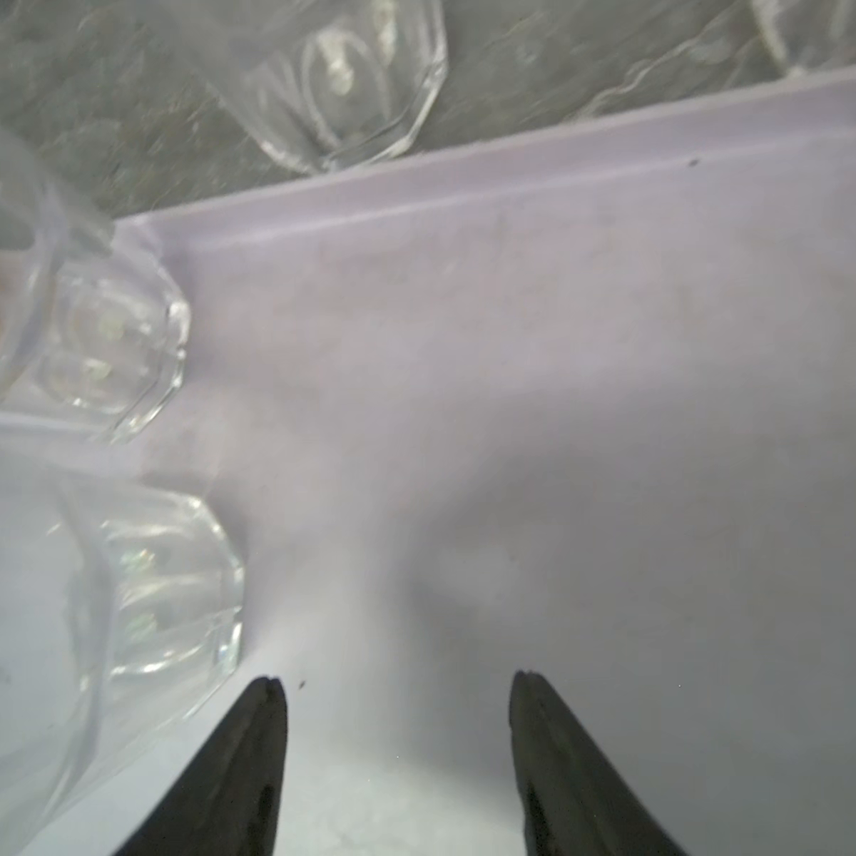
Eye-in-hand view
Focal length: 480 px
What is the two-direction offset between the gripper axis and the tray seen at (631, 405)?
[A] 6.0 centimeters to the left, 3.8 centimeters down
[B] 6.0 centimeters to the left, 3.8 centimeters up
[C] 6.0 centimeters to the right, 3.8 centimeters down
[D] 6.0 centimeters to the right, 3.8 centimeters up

D

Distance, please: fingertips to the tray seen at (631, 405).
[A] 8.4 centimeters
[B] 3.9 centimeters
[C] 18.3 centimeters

A

